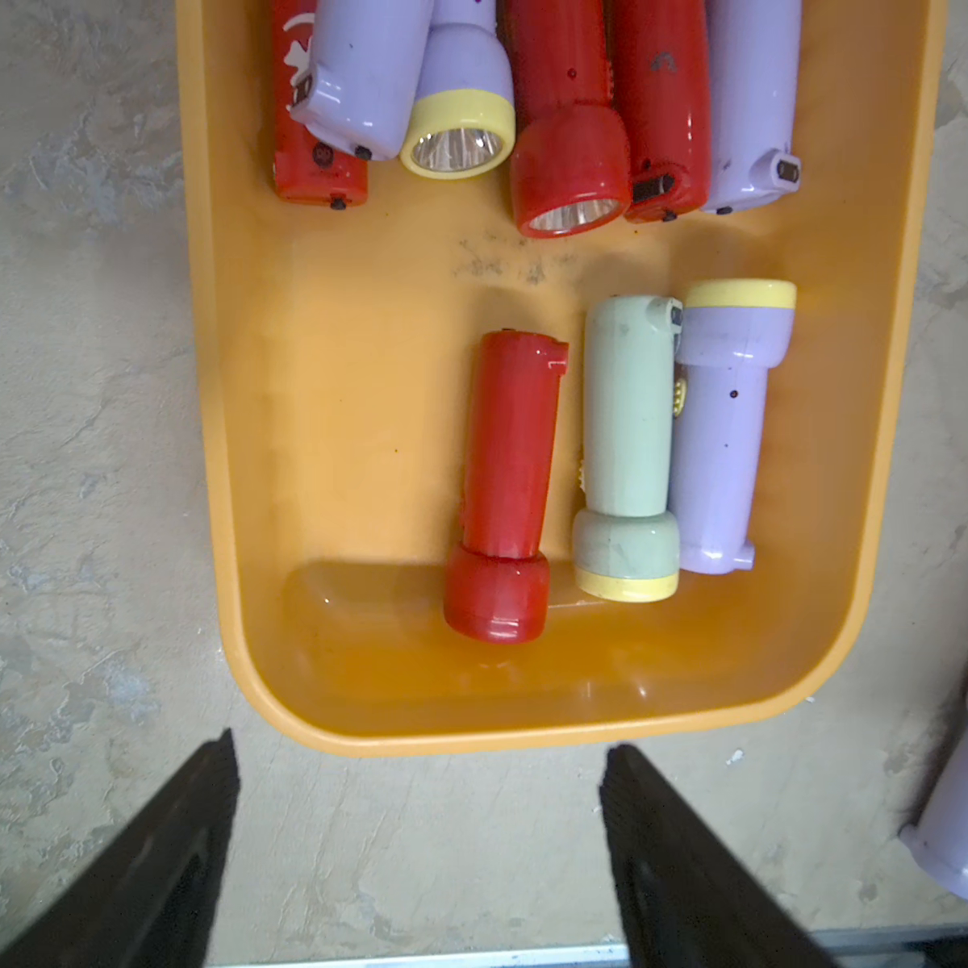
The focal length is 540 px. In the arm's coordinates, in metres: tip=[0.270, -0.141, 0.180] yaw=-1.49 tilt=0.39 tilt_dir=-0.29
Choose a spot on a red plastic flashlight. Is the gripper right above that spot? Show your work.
Red plastic flashlight: at (678, 82)
Spot straight below the gripper: (376, 549)
Error right in the picture ≈ 0.113 m
Error up in the picture ≈ 0.174 m
Picture right, in the arm's axes = (cos(yaw), sin(yaw)) = (cos(-1.49), sin(-1.49)) = (0.081, -0.997)
Picture up, in the arm's axes = (-sin(yaw), cos(yaw)) = (0.997, 0.081)
Move = error right × picture right + error up × picture up = 0.113 × (0.081, -0.997) + 0.174 × (0.997, 0.081) = (0.183, -0.099) m
New position = tip + move = (0.270, -0.141) + (0.183, -0.099) = (0.453, -0.240) m
Distance to move = √(0.183² + (-0.099)²) = 0.208 m
Lined up (within 0.02 m)? 0.208 ≥ 0.02, so no
